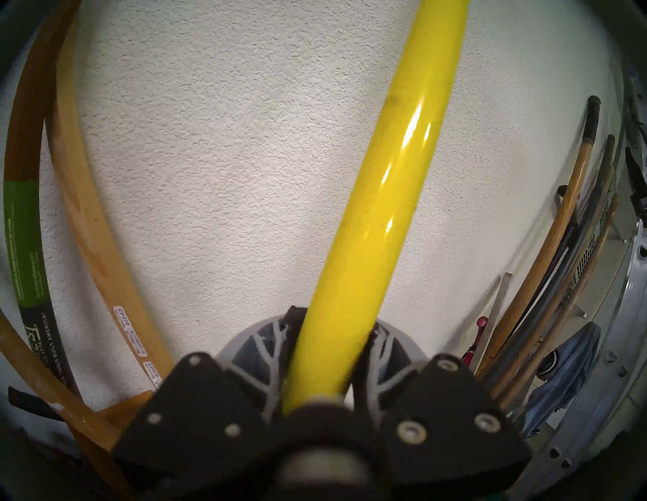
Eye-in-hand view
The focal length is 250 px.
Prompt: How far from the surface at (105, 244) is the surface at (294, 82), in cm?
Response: About 21.2 cm

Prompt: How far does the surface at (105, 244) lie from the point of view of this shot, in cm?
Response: About 16.1 cm

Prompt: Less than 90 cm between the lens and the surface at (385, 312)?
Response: Yep

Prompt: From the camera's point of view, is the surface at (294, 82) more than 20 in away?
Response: Nope

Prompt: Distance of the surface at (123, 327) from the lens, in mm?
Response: About 177 mm

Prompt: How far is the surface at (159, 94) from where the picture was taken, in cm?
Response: About 17.7 cm

